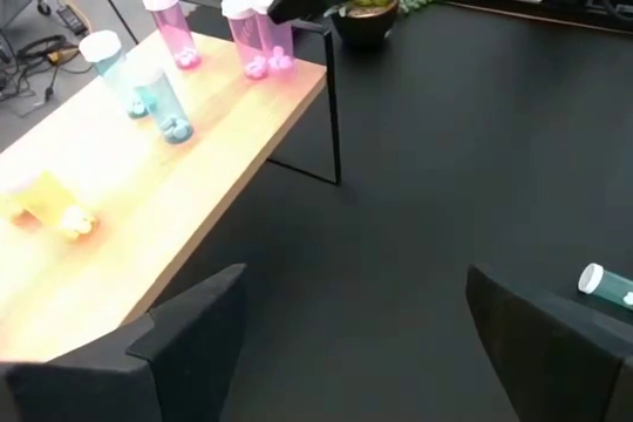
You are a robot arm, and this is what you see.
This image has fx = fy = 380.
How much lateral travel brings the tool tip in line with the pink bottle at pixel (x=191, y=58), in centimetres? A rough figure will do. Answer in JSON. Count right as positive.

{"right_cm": -13}

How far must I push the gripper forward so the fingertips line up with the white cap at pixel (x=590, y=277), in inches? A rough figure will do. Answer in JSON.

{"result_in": 8}

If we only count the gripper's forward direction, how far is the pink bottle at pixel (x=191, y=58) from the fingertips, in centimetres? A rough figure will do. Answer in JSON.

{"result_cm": 27}

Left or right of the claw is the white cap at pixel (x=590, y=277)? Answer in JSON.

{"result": "right"}

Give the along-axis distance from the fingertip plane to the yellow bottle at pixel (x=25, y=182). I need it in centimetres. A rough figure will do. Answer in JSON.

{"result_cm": 10}

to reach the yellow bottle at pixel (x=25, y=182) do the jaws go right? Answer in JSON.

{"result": false}

